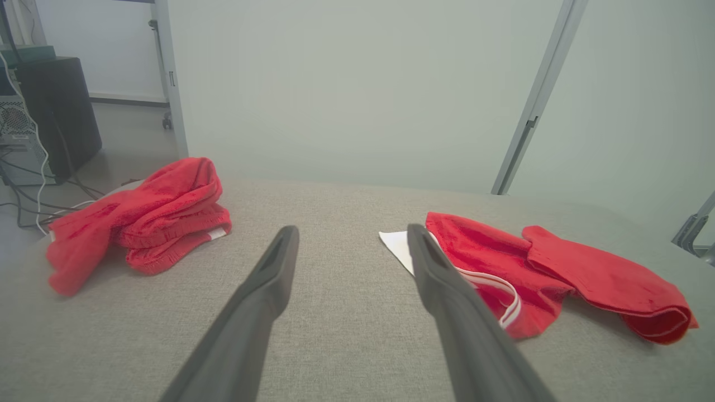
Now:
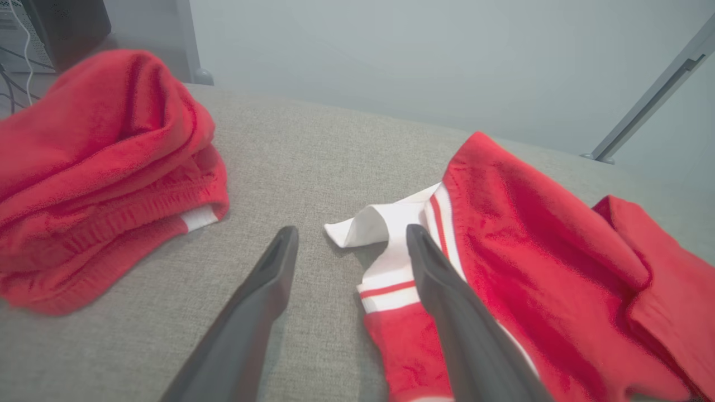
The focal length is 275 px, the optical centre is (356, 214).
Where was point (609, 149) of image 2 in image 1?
[505, 187]
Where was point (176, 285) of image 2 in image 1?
[208, 260]
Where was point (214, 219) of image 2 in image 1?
[224, 233]
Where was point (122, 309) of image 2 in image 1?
[183, 270]
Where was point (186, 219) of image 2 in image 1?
[210, 233]
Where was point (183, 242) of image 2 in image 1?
[209, 244]
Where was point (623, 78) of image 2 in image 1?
[492, 138]
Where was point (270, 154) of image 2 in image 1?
[251, 206]
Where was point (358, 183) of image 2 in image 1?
[302, 214]
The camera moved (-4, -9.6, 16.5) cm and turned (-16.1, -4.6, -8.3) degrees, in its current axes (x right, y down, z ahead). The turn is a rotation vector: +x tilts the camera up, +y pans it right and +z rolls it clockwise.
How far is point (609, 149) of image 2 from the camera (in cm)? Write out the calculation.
Same point in image 1: (505, 187)
Lens distortion: too large to triangulate
Estimated depth ~ 68.3 cm
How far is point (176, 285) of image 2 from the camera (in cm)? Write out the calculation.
Same point in image 1: (208, 260)
Lens distortion: small
Corrected for the turn = (208, 260) rotated by (16.1, 4.6, 8.3) degrees = (236, 163)
Parallax in y = 163 - 285 = -122 px
Pixels from centre = 163 - 214 = -51 px
Depth = (focal length * move down - pixels from centre * move ahead) / parallax = (275 * (-9.6) - (-51) * 16.5) / (-122) = (-2640 - (-841.5)) / (-122) = -1798.5 / (-122) = 14.7 cm
